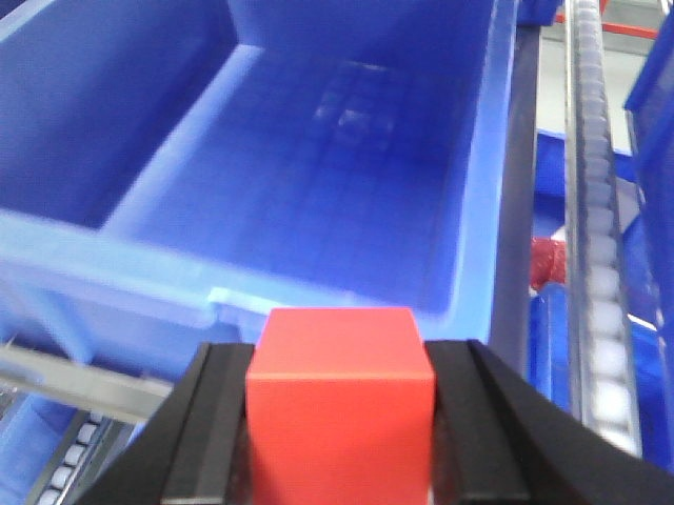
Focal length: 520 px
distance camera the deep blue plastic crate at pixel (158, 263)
The image puts the deep blue plastic crate at pixel (158, 263) at a depth of 23.9 centimetres.
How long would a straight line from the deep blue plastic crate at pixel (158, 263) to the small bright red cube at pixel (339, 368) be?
As the crow flies, the deep blue plastic crate at pixel (158, 263) to the small bright red cube at pixel (339, 368) is 17.0 centimetres.
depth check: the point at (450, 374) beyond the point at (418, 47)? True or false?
false
